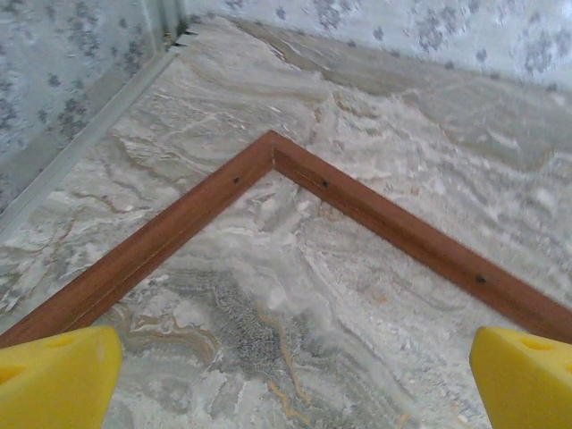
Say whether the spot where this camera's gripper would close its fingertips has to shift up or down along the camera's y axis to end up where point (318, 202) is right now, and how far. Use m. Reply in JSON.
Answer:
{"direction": "up", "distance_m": 0.044}

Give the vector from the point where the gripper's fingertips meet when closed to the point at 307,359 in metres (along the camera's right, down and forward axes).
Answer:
(0.009, 0.047, 0.105)

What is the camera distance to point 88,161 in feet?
0.893

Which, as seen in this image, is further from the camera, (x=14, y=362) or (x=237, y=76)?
(x=237, y=76)

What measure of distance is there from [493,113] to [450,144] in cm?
7.9

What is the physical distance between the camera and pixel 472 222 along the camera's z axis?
266 millimetres

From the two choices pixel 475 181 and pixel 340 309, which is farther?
pixel 475 181

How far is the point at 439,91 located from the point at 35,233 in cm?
37.9

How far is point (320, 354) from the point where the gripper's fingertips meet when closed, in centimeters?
11.8

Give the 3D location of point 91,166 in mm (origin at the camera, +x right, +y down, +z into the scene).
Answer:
(-154, -37, 269)

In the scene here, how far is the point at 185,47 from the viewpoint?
0.376 m

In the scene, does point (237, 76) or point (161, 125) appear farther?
point (237, 76)

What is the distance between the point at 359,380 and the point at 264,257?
0.094m

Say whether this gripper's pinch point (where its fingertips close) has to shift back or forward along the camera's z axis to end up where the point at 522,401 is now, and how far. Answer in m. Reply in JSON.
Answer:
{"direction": "back", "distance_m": 0.019}

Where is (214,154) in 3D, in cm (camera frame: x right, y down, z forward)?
(-6.2, -5.0, 28.7)

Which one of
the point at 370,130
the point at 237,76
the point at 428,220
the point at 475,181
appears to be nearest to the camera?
the point at 428,220

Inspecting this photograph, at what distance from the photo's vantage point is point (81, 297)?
7.78 inches

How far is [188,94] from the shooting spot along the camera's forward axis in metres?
0.330

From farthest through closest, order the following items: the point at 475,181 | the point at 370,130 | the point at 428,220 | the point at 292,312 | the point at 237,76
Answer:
the point at 237,76 > the point at 370,130 > the point at 475,181 > the point at 428,220 > the point at 292,312

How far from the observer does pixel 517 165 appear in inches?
12.09

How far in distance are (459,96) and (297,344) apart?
30.8cm

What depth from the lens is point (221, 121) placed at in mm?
311

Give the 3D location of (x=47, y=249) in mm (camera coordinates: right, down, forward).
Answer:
(-158, 23, 226)

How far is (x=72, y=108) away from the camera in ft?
1.105

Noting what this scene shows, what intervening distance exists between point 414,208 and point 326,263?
87mm

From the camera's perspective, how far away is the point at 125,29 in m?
0.382

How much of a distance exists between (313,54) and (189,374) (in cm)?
34.2
